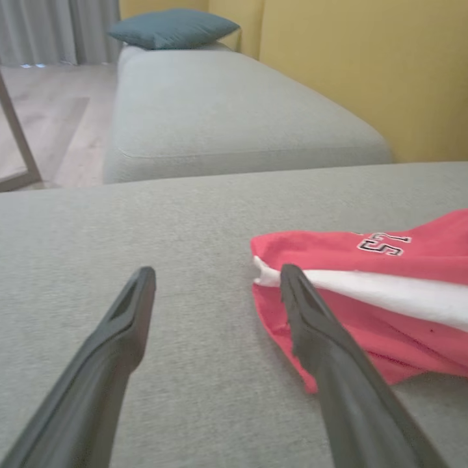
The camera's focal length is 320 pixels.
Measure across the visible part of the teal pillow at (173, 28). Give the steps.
Physical size ≈ 60.9 cm
Edges: (111, 28), (237, 28)
Apparent size = 237 - 111 = 126 px
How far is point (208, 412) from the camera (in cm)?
16.2
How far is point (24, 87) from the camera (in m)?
2.285
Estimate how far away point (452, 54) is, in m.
0.517
